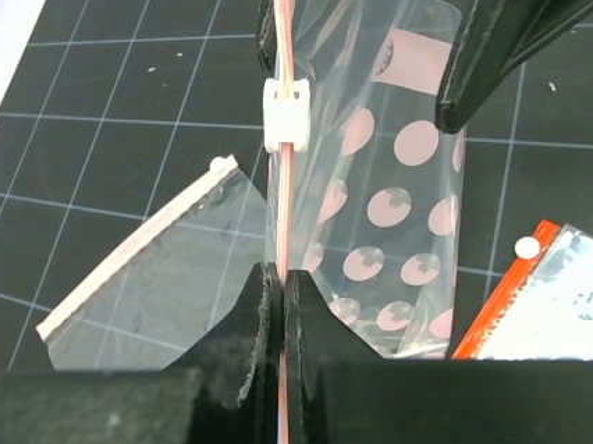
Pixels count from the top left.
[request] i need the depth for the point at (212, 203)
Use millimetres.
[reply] 506
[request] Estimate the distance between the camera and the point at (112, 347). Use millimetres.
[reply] 499
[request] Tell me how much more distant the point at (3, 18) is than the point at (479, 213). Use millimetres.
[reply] 304
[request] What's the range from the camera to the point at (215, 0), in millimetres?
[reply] 599
